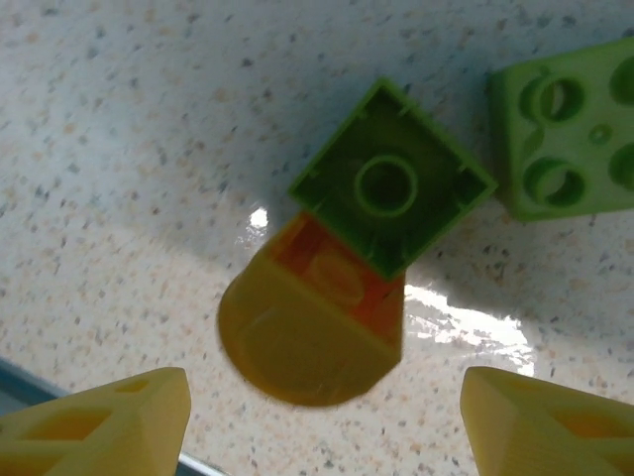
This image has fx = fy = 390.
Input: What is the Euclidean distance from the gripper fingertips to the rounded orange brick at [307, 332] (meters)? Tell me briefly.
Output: The separation between the fingertips and the rounded orange brick at [307, 332] measures 0.030 m.
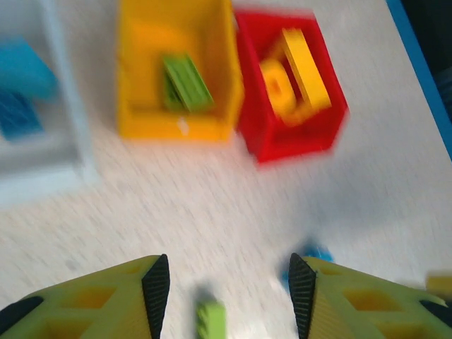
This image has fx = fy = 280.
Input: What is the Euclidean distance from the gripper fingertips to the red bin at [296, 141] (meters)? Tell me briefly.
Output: The separation between the fingertips and the red bin at [296, 141] measures 0.268 m.
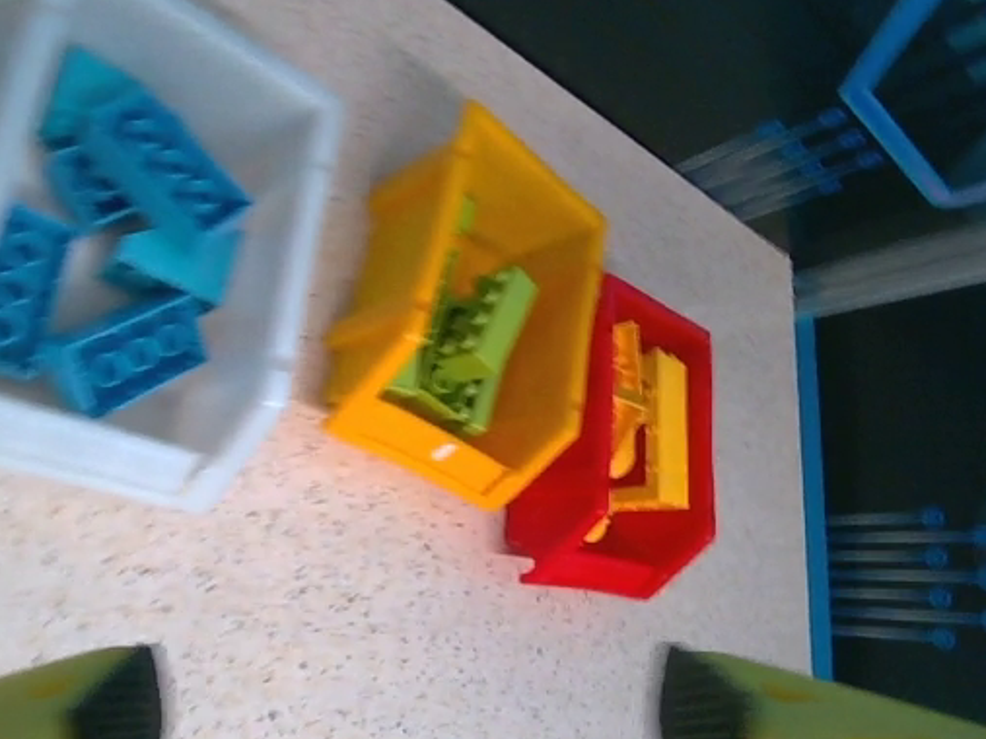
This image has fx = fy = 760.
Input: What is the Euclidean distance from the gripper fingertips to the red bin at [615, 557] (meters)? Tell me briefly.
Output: The separation between the fingertips and the red bin at [615, 557] measures 0.398 m.
